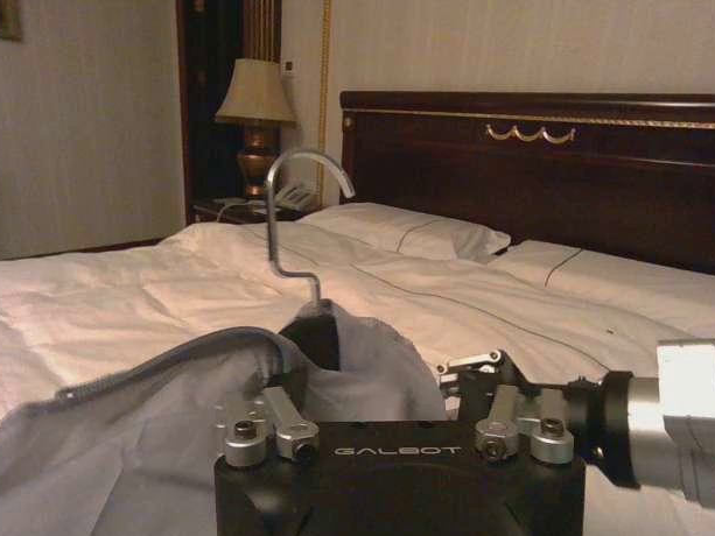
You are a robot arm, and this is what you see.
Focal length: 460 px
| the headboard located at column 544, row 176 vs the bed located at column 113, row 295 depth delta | 0.61 metres |
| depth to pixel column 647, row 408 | 0.25 metres |
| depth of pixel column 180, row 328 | 0.99 metres |
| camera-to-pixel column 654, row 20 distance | 1.48 metres |
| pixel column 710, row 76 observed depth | 1.41 metres |
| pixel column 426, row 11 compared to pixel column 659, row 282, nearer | pixel column 659, row 282 |
